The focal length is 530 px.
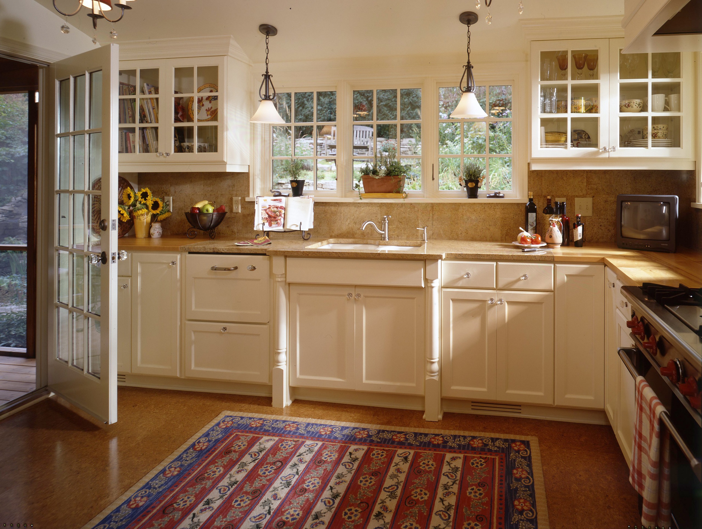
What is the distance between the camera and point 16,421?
288 centimetres

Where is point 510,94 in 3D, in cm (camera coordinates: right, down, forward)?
(104, -111, 348)

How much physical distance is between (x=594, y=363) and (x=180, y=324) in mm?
2387

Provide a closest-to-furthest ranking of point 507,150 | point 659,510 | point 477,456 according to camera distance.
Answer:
point 659,510
point 477,456
point 507,150

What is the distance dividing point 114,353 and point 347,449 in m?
1.31

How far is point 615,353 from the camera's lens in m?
2.51

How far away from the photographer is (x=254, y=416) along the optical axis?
9.75ft

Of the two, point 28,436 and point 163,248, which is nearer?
point 28,436

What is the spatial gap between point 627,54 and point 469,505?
102 inches

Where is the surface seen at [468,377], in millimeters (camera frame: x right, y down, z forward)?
(651, 626, 2939)

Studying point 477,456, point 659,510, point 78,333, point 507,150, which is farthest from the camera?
point 507,150

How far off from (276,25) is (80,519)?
110 inches

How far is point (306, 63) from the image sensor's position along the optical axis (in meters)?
3.65

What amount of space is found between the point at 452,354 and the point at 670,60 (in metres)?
2.03

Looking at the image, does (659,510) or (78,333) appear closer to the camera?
(659,510)

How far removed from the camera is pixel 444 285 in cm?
293

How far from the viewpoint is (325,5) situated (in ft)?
9.99

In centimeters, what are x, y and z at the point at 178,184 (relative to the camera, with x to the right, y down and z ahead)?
(-126, -59, 389)

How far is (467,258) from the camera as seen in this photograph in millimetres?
2885

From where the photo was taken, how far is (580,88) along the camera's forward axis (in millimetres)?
3096

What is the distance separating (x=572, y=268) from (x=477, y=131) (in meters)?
1.23

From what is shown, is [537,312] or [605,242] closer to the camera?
[537,312]

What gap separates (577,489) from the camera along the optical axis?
7.27 ft
